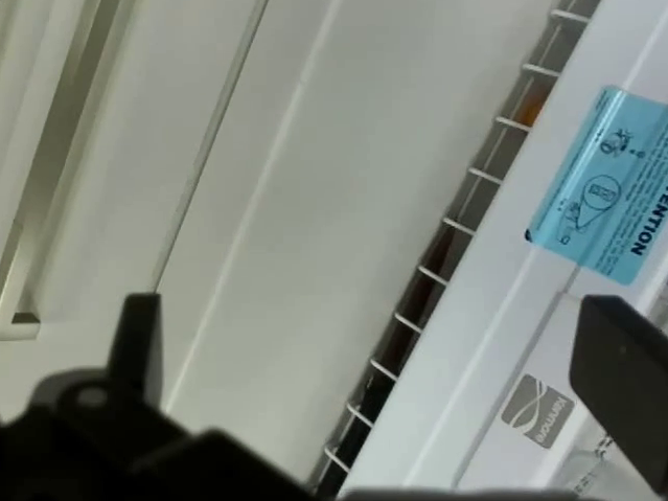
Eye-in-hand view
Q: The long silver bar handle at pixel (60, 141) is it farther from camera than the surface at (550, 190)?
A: No
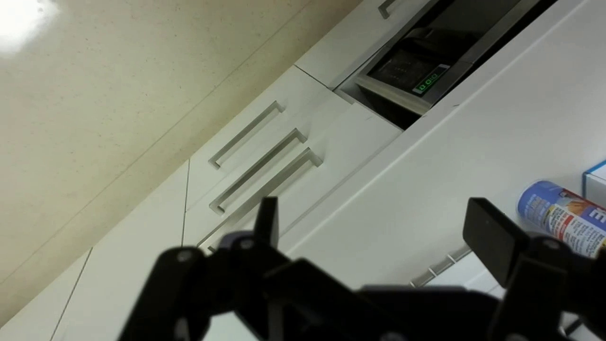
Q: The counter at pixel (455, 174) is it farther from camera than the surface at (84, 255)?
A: No
